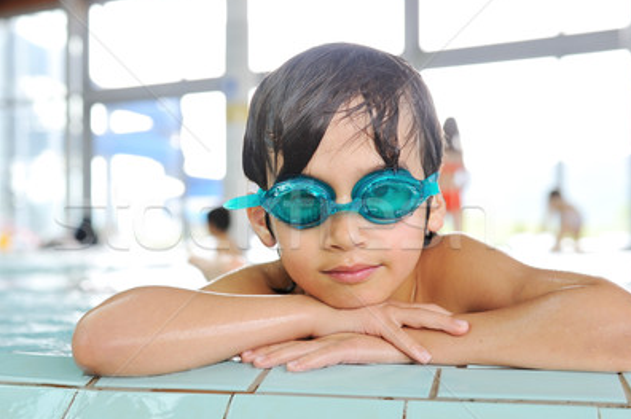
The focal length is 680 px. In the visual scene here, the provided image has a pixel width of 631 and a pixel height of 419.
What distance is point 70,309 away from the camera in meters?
2.94

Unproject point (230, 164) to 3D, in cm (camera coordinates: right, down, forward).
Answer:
(-123, -64, 977)

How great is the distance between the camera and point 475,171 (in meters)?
11.4

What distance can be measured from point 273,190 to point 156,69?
506 inches

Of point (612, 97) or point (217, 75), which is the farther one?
point (217, 75)

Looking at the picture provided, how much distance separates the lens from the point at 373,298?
4.40 feet

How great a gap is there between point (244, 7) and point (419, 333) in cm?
911

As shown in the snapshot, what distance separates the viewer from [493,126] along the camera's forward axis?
19.6 feet

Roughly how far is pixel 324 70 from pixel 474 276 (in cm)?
56

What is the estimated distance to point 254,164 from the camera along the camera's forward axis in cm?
146

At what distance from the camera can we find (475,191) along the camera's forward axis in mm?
10882

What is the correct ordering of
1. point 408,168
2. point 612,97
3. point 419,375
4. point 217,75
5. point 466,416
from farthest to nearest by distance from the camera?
point 217,75 > point 612,97 > point 408,168 > point 419,375 > point 466,416

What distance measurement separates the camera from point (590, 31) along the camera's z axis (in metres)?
11.0

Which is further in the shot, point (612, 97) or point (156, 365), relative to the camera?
point (612, 97)

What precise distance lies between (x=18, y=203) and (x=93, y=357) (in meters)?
16.7

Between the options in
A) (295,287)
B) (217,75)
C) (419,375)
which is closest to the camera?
(419,375)

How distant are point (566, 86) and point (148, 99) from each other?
8226 millimetres

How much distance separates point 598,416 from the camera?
925mm

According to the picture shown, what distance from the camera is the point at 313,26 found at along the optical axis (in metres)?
5.83

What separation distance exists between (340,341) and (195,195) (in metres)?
13.6

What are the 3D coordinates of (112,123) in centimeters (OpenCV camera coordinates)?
(-443, -188, 1459)

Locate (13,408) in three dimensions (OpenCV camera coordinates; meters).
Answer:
(-0.48, 0.32, 1.05)

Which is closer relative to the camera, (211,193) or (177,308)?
(177,308)
